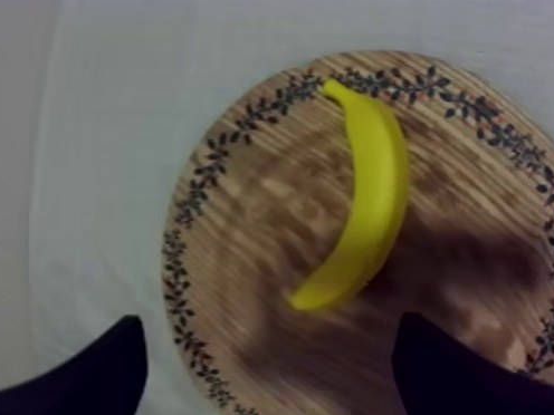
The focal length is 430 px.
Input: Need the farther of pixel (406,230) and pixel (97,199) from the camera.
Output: Pixel (97,199).
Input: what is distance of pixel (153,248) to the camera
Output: 39.6 cm.
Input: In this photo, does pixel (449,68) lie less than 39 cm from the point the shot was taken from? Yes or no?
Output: Yes.
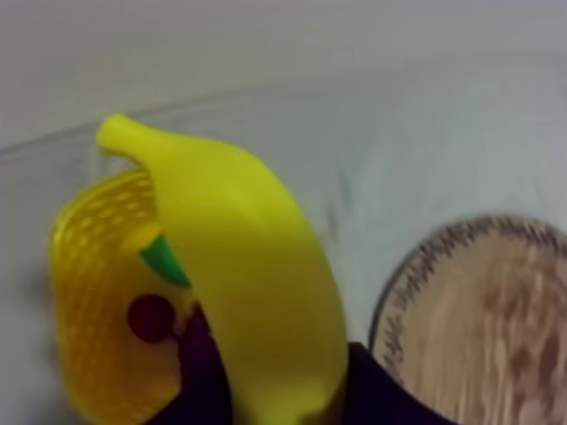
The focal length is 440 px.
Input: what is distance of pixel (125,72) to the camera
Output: 45.7 cm.
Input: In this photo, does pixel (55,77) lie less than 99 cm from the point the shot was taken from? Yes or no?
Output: Yes.
